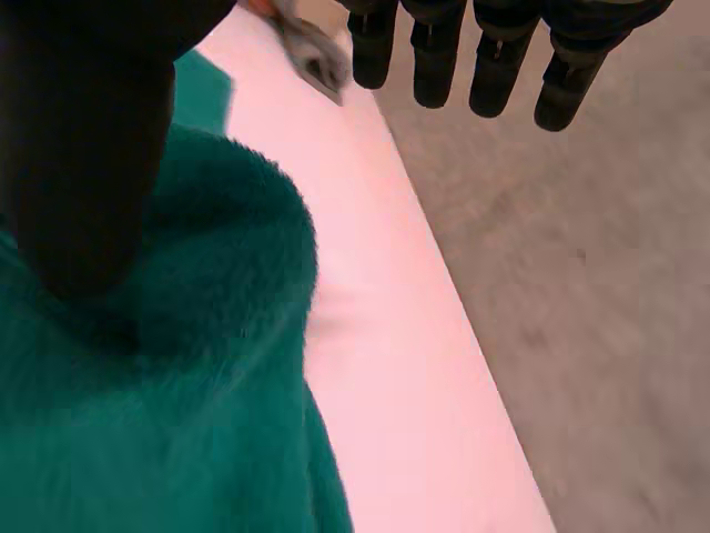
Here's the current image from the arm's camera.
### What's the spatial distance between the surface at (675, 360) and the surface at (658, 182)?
Approximately 205 mm

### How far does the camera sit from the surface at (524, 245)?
Approximately 587 mm

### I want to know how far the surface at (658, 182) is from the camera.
Approximately 511 mm

